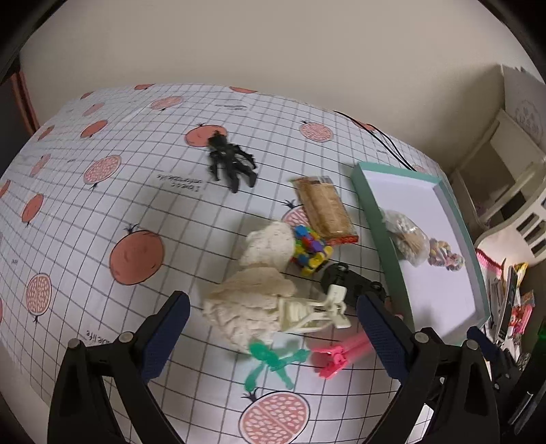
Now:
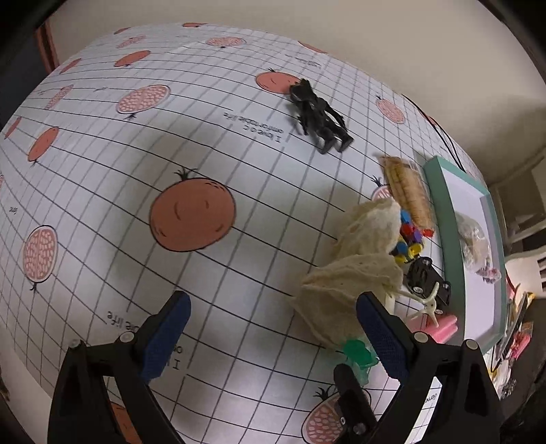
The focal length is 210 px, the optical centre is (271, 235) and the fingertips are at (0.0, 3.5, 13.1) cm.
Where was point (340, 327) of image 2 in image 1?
[242, 333]
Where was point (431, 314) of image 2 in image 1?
[333, 316]
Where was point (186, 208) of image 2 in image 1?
[132, 254]
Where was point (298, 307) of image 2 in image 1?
[210, 318]
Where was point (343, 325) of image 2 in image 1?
[244, 331]
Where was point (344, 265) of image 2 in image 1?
[229, 281]
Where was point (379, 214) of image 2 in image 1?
[256, 235]
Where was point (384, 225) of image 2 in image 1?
[263, 244]
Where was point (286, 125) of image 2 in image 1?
[205, 175]
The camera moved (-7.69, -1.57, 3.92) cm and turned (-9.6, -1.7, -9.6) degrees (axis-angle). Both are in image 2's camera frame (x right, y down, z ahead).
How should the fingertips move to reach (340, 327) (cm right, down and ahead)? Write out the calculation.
Same point in image 1: (242, 333)
Lens distortion: too large to triangulate
Depth: about 12.6 cm
Right of the camera: about 4.6 cm
Down from the camera: about 6.2 cm
Offset = (right, down, depth) - fingertips = (4.6, 6.2, 12.6) - (0.0, 3.5, 13.1) = (4.6, 2.7, -0.5) cm
Would the fingertips close on that exact spot? no
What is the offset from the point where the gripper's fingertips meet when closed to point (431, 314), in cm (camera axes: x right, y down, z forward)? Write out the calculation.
Same point in image 1: (333, 316)
Lens distortion: too large to triangulate
Depth: about 11.3 cm
Right of the camera: about 11.7 cm
Down from the camera: about 5.8 cm
Offset = (right, down, depth) - fingertips = (11.7, 5.8, 11.3) - (0.0, 3.5, 13.1) = (11.7, 2.3, -1.8) cm
Would the fingertips close on that exact spot? no
